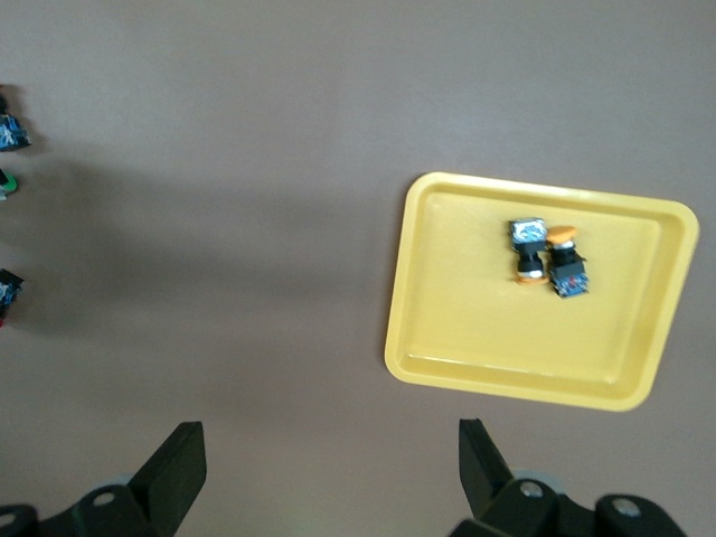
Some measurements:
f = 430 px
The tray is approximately 13.1 inches in width.
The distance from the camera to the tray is 22.1 inches.
